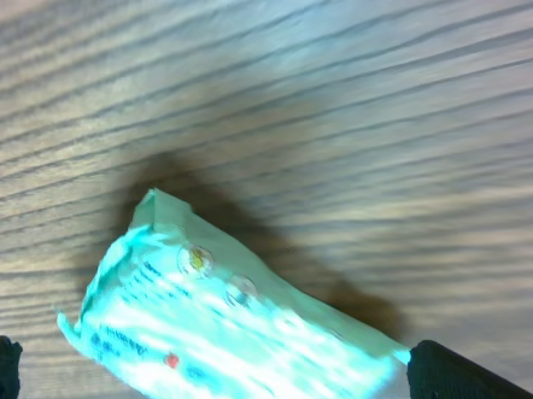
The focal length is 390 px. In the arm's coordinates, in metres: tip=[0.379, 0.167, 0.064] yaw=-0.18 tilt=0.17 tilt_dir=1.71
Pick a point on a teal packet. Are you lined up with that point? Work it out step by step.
Teal packet: pixel (217, 339)
Going straight down, the gripper lands at: (229, 287)
Offset right in the picture ≈ -0.004 m
Offset up in the picture ≈ -0.022 m
Picture right, in the arm's axes = (cos(yaw), sin(yaw)) = (cos(-0.18), sin(-0.18)) = (0.984, -0.179)
Picture up, in the arm's axes = (-sin(yaw), cos(yaw)) = (0.179, 0.984)
Move = offset right × picture right + offset up × picture up = -0.004 × (0.984, -0.179) + (-0.022) × (0.179, 0.984) = (-0.008, -0.021) m
Goal = tip + move = (0.379, 0.167) + (-0.008, -0.021) = (0.371, 0.146) m
Distance to move = √((-0.008)² + (-0.021)²) = 0.022 m
Lined up (within 0.02 m)? 0.022 ≥ 0.02, so no
